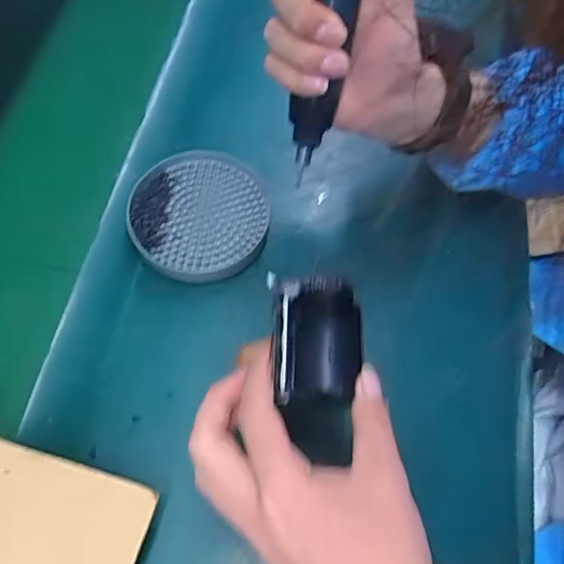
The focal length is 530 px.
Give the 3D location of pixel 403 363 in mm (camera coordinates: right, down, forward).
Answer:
(113, 76, 491)

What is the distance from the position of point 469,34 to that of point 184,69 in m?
0.26

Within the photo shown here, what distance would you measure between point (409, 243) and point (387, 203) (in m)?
0.04

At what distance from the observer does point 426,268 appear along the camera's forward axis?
497 millimetres

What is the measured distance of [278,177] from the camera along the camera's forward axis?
46.9 cm

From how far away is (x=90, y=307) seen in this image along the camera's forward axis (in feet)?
1.32

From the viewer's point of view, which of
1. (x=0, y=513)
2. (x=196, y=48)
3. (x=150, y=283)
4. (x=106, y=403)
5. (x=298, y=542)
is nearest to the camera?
(x=298, y=542)

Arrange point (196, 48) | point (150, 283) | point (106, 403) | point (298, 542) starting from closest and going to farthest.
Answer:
1. point (298, 542)
2. point (106, 403)
3. point (150, 283)
4. point (196, 48)

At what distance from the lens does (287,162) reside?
0.48m

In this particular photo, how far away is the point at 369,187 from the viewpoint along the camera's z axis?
0.48m

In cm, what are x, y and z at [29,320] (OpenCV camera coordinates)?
(-20.0, 3.0, 41.6)

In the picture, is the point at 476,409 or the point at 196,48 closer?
the point at 476,409

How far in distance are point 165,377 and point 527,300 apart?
0.33 metres

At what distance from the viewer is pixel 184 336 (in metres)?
0.40

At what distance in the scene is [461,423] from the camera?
45.6cm

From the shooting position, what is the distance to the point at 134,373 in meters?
0.39

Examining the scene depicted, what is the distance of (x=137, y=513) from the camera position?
0.30 metres

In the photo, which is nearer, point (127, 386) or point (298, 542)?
point (298, 542)

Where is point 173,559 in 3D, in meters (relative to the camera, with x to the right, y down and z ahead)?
(-0.069, 0.177, 0.334)

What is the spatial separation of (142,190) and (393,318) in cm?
25.6

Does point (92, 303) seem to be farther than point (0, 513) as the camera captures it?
Yes

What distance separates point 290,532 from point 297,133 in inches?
9.61

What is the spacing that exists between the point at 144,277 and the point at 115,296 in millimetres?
26
